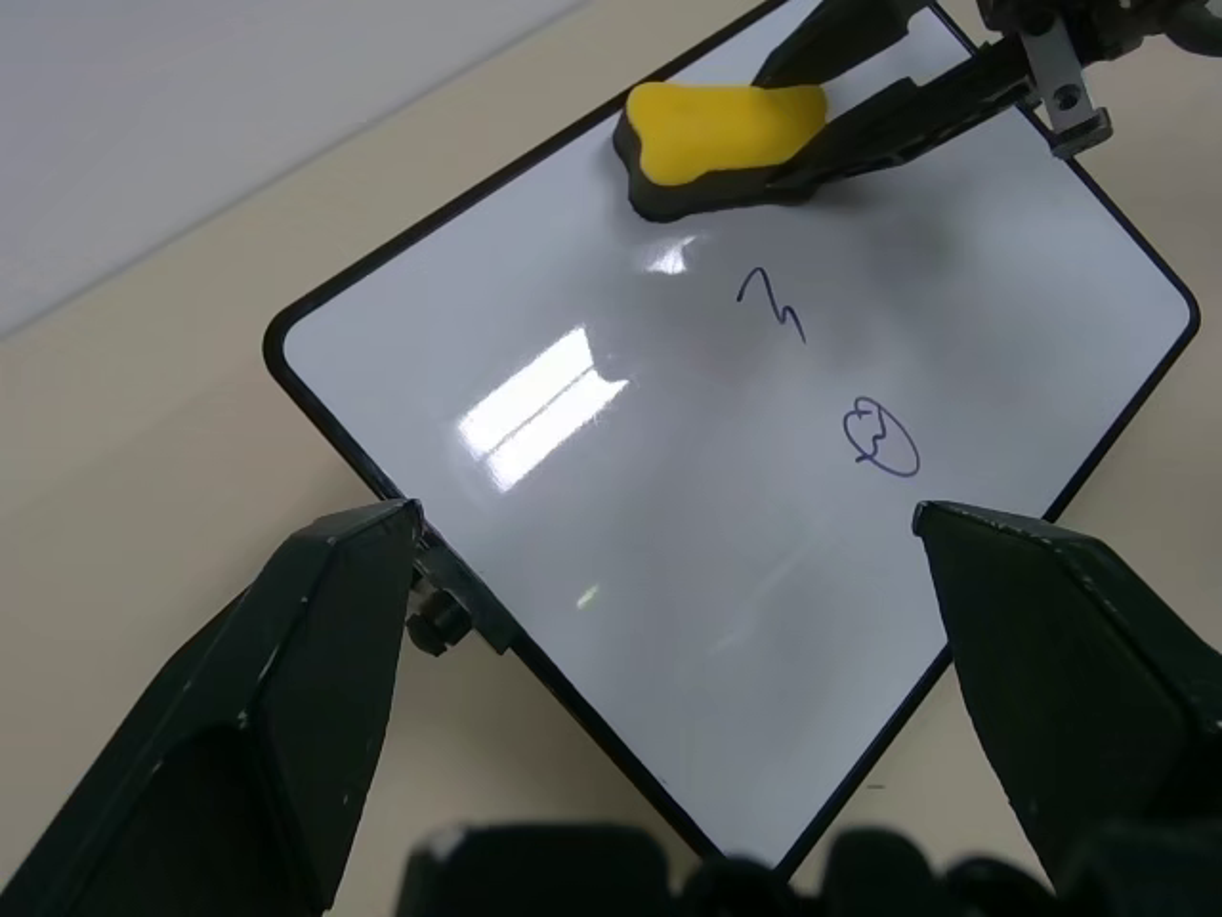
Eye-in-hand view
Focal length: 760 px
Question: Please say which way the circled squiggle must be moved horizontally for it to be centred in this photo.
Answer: left

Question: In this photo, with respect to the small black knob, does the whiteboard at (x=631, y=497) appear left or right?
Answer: right

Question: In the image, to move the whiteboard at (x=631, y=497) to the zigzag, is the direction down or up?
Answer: up

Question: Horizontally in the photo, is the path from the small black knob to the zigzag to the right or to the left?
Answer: right

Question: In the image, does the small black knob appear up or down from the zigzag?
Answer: down

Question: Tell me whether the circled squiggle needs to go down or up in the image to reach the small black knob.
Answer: down

